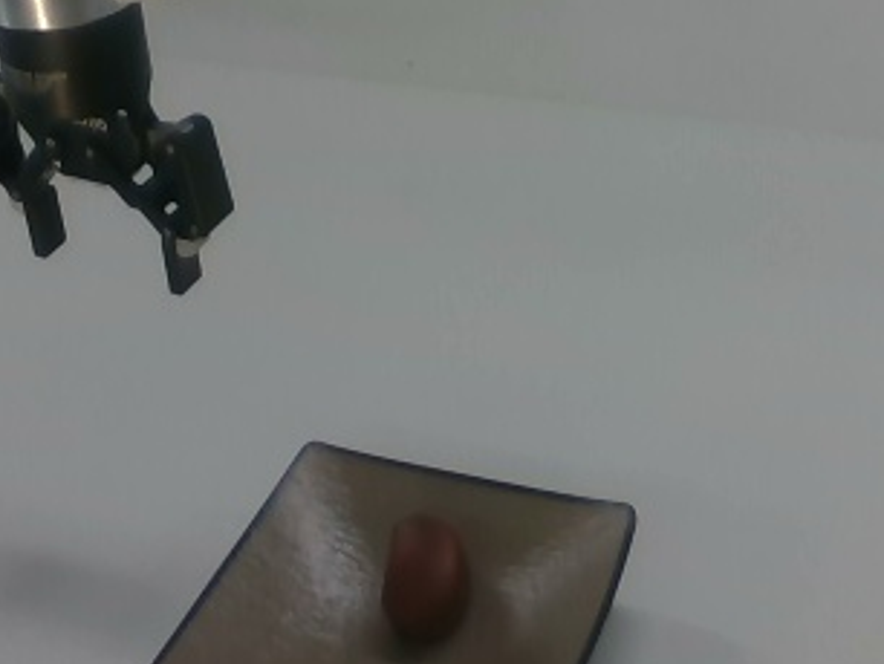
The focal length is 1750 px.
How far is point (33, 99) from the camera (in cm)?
86.5
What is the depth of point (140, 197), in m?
0.895
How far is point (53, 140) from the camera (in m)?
0.902
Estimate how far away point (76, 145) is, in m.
0.908
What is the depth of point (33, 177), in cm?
93.0
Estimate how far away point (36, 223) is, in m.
0.961
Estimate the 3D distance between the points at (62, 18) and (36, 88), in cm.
4.7
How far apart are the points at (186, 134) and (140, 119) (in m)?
0.029
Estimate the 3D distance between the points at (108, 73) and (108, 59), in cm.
0.8
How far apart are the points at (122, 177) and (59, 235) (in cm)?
10.5
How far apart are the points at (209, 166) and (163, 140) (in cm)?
3.0
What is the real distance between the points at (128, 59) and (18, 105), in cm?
6.0
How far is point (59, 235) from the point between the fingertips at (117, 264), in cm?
4.4
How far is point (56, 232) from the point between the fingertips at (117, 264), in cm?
4.4
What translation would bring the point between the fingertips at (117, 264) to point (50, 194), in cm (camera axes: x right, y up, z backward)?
-3.8, 3.8, -0.7
